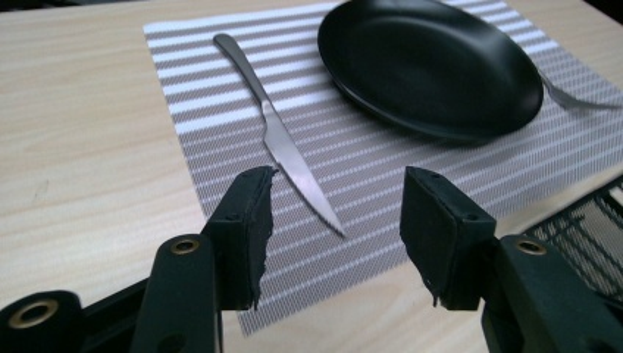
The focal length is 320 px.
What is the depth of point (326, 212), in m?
0.22
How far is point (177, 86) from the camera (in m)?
0.27
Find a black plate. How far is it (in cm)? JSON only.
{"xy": [432, 62], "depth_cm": 32.0}
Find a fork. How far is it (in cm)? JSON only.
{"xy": [572, 102], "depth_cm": 32.1}
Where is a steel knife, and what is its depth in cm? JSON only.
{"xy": [284, 147], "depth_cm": 24.5}
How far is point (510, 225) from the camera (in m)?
0.23
